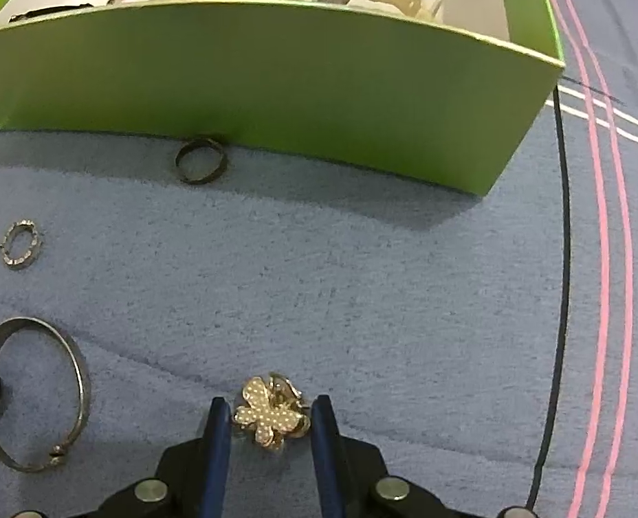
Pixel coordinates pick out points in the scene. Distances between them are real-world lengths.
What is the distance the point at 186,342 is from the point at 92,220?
2.71 inches

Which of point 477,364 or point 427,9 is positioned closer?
point 477,364

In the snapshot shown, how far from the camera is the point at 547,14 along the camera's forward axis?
3.88 inches

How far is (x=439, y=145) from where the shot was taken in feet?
0.450

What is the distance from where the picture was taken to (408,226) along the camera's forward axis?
0.155m

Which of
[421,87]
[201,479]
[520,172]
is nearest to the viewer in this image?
[201,479]

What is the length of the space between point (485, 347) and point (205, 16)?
0.453 feet

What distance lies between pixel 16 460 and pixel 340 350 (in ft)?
0.443

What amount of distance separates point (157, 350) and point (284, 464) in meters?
0.059

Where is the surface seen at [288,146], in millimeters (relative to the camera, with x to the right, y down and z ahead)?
(-11, -44, 160)

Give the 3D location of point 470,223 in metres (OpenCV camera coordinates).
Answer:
(0.058, -0.014, 0.155)

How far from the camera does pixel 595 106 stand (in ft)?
0.594

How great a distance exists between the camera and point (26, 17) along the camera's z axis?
17.7cm

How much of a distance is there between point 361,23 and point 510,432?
135 millimetres

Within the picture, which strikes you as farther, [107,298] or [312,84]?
[107,298]

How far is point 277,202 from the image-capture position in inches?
6.23

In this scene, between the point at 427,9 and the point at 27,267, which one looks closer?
the point at 27,267

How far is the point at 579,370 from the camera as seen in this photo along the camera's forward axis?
0.135 m

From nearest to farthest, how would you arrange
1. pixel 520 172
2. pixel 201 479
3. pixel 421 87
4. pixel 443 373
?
1. pixel 201 479
2. pixel 421 87
3. pixel 443 373
4. pixel 520 172

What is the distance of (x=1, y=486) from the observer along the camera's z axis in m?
0.116

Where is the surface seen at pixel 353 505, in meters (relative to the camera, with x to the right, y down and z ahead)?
(0.008, 0.049, 0.074)

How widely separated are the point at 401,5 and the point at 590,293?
0.530 feet

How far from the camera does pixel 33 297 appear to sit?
145 millimetres
